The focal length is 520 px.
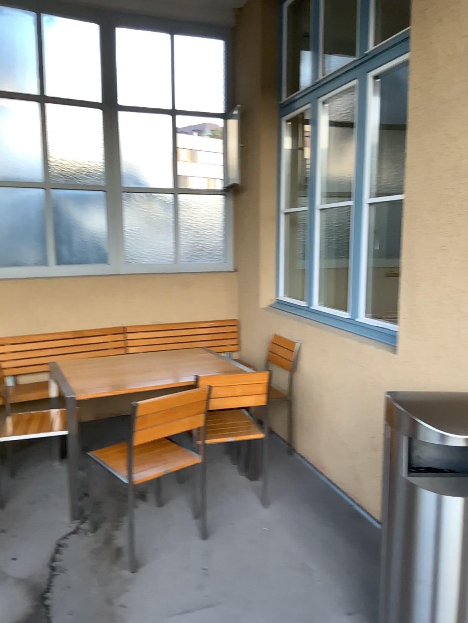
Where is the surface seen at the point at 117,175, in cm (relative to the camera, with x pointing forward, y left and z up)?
(462, 103, 116)

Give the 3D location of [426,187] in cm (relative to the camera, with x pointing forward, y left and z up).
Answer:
(238, -89, 54)

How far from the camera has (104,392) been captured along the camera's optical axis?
2949 millimetres

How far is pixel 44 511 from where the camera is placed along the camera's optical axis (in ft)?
9.87

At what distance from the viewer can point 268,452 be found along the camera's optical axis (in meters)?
3.87

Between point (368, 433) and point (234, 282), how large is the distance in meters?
2.34

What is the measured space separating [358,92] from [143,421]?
2.28 metres

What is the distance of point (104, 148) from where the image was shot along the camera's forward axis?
4.54 m

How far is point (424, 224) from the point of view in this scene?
2.41m

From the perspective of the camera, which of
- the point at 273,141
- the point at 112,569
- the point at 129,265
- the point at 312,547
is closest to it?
the point at 112,569

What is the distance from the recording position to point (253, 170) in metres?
4.50

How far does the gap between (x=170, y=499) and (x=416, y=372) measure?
1.65 m

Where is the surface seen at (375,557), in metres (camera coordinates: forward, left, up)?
(2.56, -0.70, -1.25)

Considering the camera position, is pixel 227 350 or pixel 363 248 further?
pixel 227 350

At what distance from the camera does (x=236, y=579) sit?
242 centimetres

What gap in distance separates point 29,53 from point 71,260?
66.9 inches

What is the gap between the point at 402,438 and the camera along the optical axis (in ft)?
5.79

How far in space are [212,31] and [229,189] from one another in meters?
1.42

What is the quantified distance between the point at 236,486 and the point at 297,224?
2301 millimetres

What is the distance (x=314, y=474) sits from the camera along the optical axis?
353cm

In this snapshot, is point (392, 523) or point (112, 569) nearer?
point (392, 523)

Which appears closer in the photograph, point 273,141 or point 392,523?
point 392,523

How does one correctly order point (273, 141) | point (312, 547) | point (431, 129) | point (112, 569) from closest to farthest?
point (431, 129)
point (112, 569)
point (312, 547)
point (273, 141)
